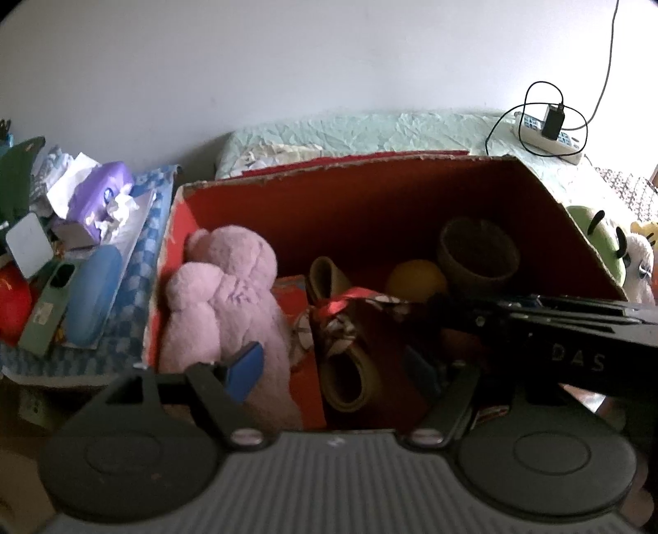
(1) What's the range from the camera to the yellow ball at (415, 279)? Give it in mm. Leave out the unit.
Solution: 236
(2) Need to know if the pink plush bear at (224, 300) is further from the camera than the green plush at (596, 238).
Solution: no
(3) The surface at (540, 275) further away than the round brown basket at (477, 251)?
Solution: no
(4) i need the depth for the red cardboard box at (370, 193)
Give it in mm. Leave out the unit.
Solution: 233
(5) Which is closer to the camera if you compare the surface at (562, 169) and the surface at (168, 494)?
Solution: surface at (168, 494)
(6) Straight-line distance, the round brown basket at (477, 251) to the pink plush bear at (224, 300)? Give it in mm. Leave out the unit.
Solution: 239
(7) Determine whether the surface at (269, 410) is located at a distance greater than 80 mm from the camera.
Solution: yes
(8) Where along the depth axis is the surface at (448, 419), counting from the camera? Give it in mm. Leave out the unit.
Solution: 64
